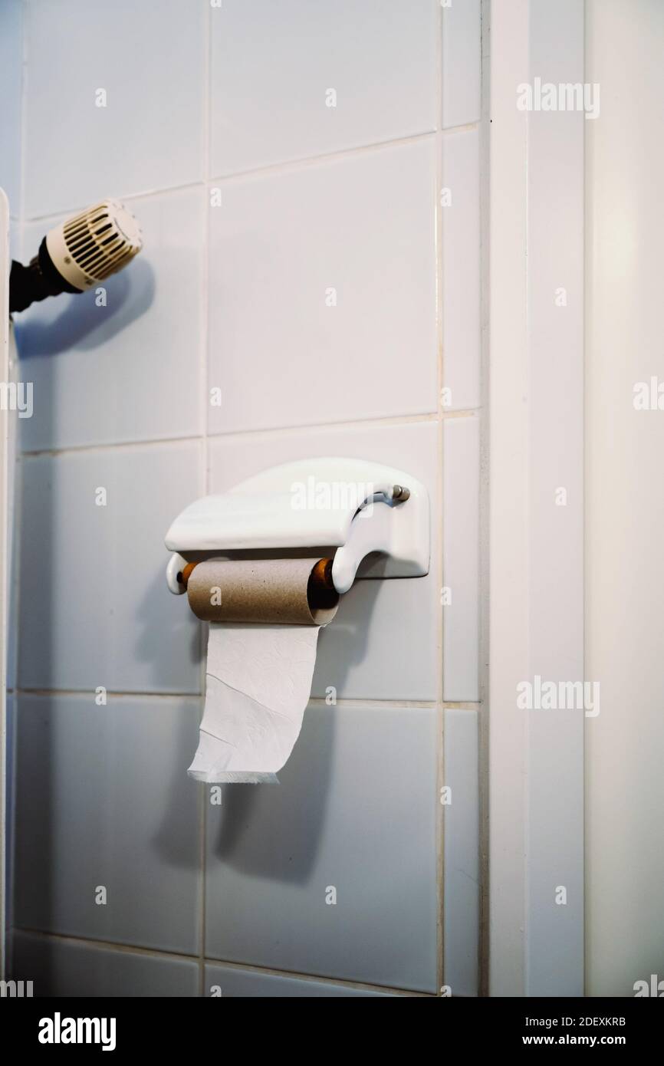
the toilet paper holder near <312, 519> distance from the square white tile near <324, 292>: 21 cm
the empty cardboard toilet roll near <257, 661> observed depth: 85 cm
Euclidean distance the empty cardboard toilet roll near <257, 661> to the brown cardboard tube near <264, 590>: 6 cm
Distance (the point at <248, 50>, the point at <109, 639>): 47 cm
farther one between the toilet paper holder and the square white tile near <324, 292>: the square white tile
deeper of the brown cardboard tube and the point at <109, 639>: the point at <109, 639>
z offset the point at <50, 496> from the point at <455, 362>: 14 cm
